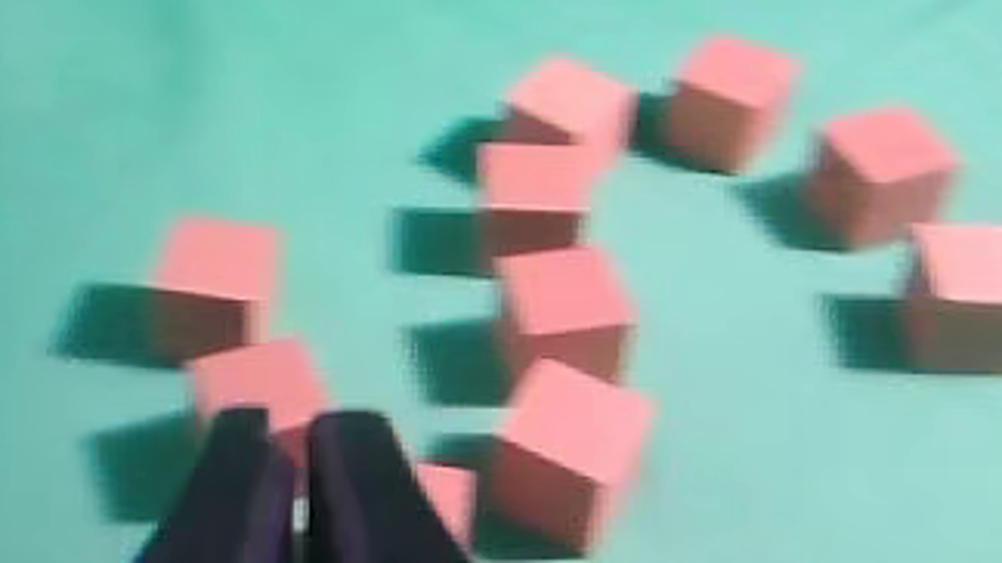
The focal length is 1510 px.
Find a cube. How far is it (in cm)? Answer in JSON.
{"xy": [573, 437], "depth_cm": 36.9}
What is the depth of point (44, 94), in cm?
53.0
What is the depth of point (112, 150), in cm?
50.4
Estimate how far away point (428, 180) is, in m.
0.488
